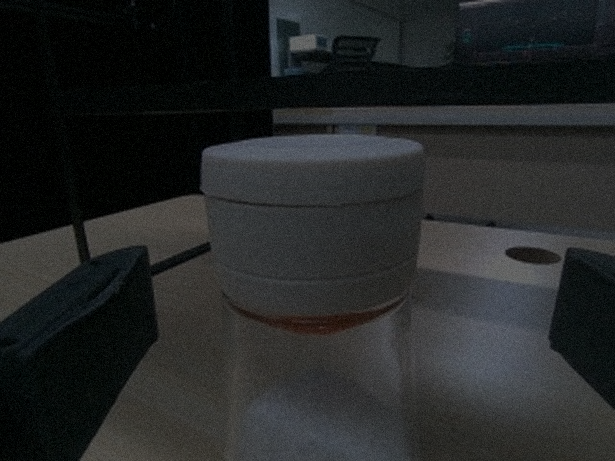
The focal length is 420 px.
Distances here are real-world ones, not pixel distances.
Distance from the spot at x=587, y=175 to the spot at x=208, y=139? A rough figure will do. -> 1.4 m
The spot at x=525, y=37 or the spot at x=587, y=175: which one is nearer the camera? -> the spot at x=587, y=175
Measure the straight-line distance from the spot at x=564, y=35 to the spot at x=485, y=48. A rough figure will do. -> 0.3 m
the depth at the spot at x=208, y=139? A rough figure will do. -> 1.6 m
